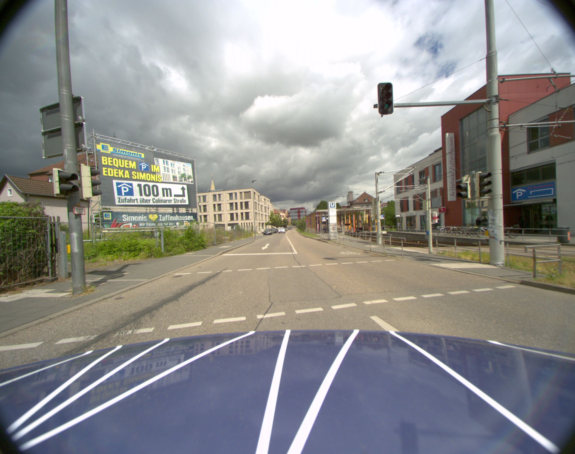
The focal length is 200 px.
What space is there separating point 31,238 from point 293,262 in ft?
28.3

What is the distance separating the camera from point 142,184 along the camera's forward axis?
13.8m

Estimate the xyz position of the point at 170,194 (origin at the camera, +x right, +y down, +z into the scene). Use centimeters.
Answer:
(-890, -260, 1522)

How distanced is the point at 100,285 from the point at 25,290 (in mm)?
1606

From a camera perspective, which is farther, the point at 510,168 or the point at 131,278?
the point at 510,168

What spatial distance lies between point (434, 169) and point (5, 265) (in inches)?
1643

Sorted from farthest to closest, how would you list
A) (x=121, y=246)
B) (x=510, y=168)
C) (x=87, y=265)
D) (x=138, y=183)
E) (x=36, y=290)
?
(x=510, y=168) → (x=138, y=183) → (x=121, y=246) → (x=87, y=265) → (x=36, y=290)

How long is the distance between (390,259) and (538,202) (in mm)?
18791

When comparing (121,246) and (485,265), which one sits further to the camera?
(121,246)

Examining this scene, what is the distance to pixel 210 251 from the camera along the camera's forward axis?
46.2 ft

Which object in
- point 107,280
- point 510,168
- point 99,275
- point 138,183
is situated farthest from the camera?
point 510,168

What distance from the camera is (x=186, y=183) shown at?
637 inches

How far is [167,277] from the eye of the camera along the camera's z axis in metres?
7.01

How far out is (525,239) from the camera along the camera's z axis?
15923mm

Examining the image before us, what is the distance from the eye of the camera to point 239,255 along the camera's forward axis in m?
12.6

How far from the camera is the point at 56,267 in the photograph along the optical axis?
6.36 m

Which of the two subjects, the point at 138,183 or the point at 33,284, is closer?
the point at 33,284

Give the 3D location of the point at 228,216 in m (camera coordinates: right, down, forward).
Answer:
(-19.70, -4.24, 66.56)

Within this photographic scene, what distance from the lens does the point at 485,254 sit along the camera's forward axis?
8.22 metres

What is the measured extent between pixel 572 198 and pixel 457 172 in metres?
11.0

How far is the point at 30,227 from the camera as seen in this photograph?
5789mm

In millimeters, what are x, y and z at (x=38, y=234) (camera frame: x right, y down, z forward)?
(-7348, 145, 5927)

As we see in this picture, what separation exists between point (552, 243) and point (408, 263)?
13424 mm
